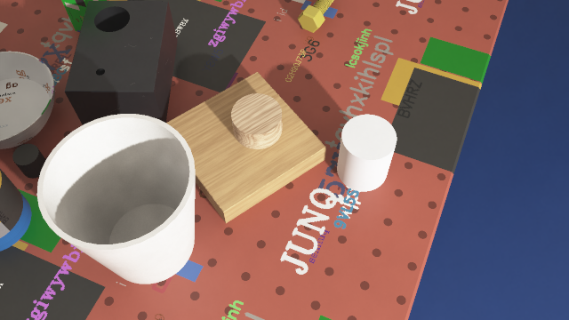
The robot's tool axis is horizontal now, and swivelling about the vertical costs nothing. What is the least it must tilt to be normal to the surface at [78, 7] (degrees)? 0 degrees.
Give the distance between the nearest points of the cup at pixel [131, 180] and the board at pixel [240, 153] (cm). 1.7 centimetres.
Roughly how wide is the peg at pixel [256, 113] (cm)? 3.6 centimetres.
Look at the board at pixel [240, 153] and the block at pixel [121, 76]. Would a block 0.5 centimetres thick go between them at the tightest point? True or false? True.
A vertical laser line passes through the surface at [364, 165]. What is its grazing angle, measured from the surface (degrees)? 0 degrees.
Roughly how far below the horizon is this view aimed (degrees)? 59 degrees.
